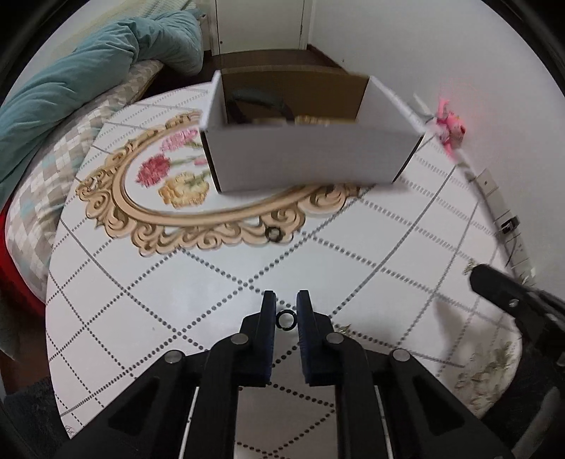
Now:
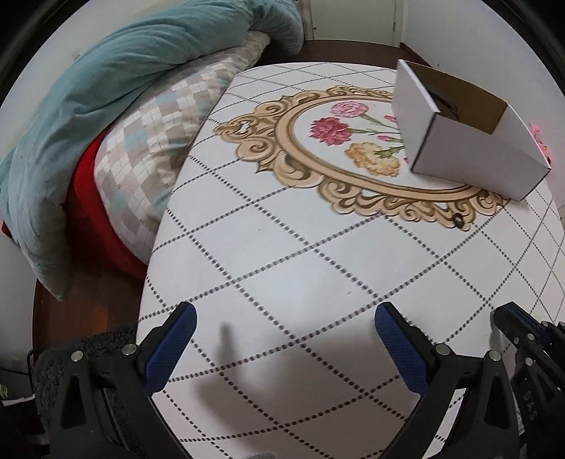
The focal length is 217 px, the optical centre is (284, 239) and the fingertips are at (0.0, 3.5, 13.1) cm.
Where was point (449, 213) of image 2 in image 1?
[261, 228]
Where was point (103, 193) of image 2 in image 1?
[14, 260]
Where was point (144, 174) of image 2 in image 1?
[35, 240]
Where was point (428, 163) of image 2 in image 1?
[231, 180]
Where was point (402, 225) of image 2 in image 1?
[198, 256]
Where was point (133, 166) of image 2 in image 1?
[27, 233]
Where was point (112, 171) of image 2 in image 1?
[15, 240]
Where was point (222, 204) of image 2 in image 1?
[75, 262]
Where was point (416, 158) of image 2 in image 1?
[215, 178]
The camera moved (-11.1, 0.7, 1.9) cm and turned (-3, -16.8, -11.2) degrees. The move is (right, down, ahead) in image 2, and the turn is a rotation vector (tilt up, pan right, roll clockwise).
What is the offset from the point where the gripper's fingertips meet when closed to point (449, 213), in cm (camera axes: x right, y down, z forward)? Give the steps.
Same point in image 1: (261, 228)
Lens distortion: too large to triangulate
Depth ~ 15.1 cm
Right of the camera ~ 14.7 cm
Down from the camera ~ -2.3 cm
Offset = (right, down, depth) - fingertips = (14.7, -2.3, 15.1) - (0.0, 3.5, 13.1) = (14.7, -5.8, 2.0) cm
Between the fingers? no
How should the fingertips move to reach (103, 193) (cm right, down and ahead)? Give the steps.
Same point in image 1: (14, 260)
Lens distortion: too large to triangulate
Depth ~ 20.3 cm
Right of the camera ~ -23.5 cm
Down from the camera ~ -6.0 cm
Offset = (right, down, depth) - fingertips = (-23.5, -6.0, 20.3) - (0.0, 3.5, 13.1) = (-23.5, -9.5, 7.2) cm
Between the fingers? no
